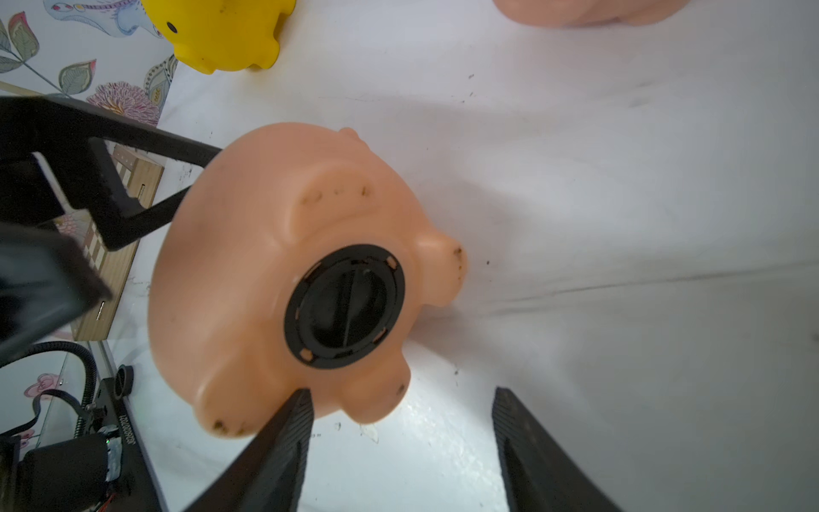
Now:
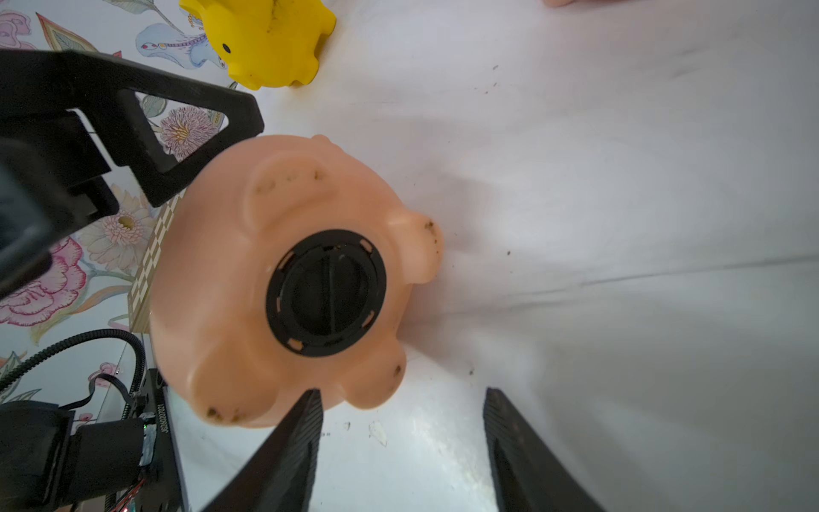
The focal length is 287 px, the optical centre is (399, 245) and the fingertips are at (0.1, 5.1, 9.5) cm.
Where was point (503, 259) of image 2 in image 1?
[483, 268]
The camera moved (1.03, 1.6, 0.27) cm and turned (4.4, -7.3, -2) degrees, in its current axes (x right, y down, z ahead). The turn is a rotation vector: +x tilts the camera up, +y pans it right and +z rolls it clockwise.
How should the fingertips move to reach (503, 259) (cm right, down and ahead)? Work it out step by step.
Match in image 1: (483, 268)
Lens distortion: small
With the camera's turn undone = (483, 268) rotated by (-4.4, 7.3, 2) degrees = (524, 296)
Shift in y = 296 - 259 = 37 px
Pixels from centre = 296 - 245 = 51 px
Depth = (focal length * move down - pixels from centre * move ahead) / shift = (287 * 1.6 - 51 * 0.27) / 37 = (459.2 - 13.77) / 37 = 445.43 / 37 = 12.0 cm
Right of the camera = (x - centre x) * depth / focal length = (503 - 399) * 12.0 / 287 = 4.3 cm
Down from the camera = (y - centre y) * depth / focal length = (259 - 245) * 12.0 / 287 = 0.6 cm
Offset = (right, down, depth) - fingertips = (4.3, 0.6, 12.0) - (0.1, 5.1, 9.5) = (4.2, -4.5, 2.5) cm
Between the fingers? no
